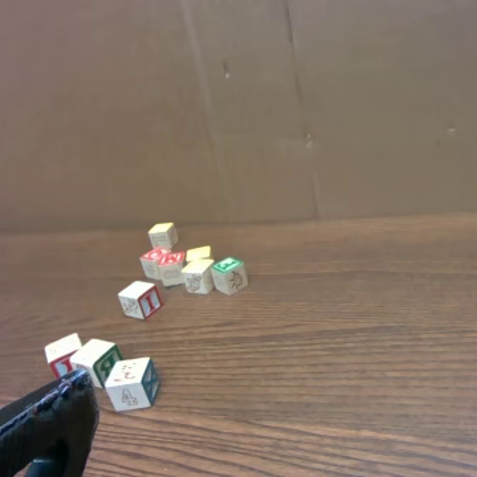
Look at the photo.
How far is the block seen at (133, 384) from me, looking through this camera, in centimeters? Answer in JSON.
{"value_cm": 34.3}
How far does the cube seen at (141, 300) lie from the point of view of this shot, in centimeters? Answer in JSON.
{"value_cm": 47.0}
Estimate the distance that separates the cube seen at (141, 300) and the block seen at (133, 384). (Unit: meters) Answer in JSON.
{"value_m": 0.142}
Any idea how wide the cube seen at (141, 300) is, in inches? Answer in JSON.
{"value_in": 1.8}
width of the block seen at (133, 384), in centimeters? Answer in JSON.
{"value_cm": 4.0}
